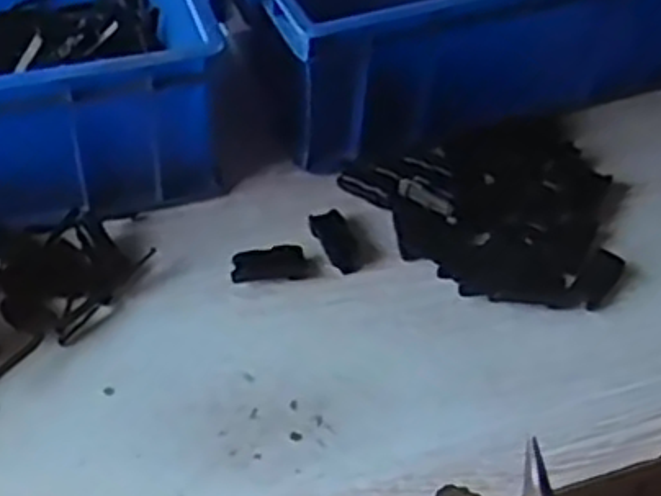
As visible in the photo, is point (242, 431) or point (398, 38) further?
point (398, 38)

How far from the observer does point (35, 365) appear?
0.569 m

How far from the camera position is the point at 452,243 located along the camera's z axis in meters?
0.646

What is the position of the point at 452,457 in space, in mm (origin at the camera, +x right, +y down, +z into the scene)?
(68, 117, 549)

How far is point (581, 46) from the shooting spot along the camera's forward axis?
72.4 centimetres

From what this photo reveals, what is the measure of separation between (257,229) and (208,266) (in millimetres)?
44

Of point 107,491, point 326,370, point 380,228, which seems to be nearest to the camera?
point 107,491

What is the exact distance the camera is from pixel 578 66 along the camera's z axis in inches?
29.43

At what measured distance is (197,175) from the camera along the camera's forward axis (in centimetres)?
66.0

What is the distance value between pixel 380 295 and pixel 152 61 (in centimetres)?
20.4

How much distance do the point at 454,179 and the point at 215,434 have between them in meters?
0.251

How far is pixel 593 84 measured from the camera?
76.4 cm

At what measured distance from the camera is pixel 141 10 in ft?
2.564

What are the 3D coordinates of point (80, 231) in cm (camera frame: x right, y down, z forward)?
(-16.1, -1.1, 62.0)

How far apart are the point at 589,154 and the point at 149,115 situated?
320 millimetres

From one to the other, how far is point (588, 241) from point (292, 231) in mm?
198

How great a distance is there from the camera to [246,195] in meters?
0.680

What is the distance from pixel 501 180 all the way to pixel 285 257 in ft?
0.557

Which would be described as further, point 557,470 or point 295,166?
point 295,166

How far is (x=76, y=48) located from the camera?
683mm

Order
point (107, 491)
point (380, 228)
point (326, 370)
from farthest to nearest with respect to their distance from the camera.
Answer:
point (380, 228)
point (326, 370)
point (107, 491)

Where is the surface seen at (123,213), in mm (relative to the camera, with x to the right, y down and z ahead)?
(-141, -23, 656)
